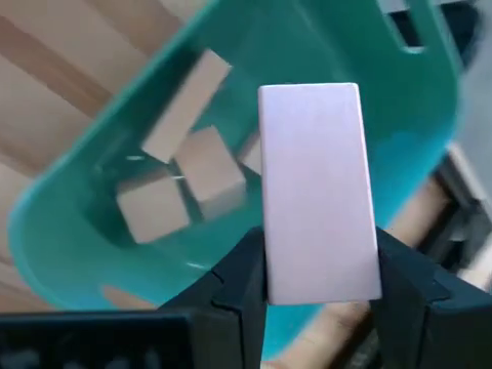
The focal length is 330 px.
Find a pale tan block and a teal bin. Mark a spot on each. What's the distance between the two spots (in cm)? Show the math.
Pale tan block: at (211, 172), depth: about 19.4 cm
Teal bin: at (289, 41), depth: about 21.1 cm
Offset across the image: about 9.6 cm
Depth offset = 21.1 - 19.4 = 1.7 cm
Distance = sqrt(offset across the image^2 + depth offset^2) = sqrt(9.6^2 + 1.7^2) = 9.7 cm
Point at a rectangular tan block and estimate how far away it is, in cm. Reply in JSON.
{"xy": [250, 159], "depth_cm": 21.1}
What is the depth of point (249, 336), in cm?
7.6
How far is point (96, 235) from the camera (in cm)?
18.9
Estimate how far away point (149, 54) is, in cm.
18.2
